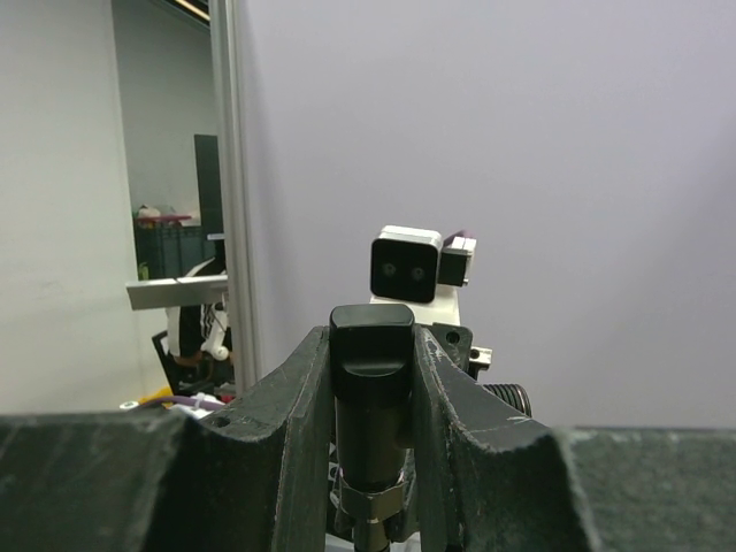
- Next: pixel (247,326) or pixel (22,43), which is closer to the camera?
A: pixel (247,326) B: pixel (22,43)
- A
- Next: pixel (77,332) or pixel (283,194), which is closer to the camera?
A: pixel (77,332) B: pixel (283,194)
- B
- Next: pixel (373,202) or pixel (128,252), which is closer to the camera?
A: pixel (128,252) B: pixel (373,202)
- B
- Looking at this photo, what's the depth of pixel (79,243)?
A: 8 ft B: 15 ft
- A
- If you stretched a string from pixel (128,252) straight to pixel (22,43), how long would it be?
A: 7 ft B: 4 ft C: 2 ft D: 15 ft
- B
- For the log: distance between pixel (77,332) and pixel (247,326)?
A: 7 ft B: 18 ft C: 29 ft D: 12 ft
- A
